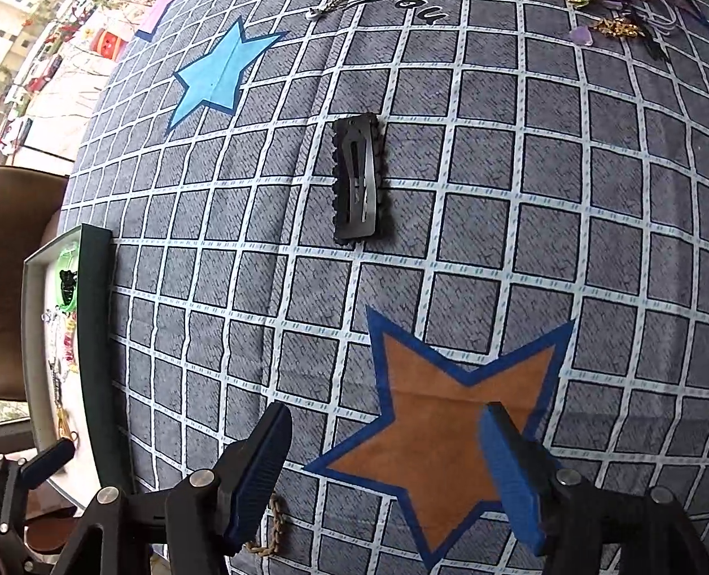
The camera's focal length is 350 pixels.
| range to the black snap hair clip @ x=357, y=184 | 186 mm |
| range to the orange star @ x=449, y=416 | 163 mm |
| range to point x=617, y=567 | 113 mm |
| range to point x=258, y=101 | 226 mm |
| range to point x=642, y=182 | 138 mm |
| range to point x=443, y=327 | 170 mm |
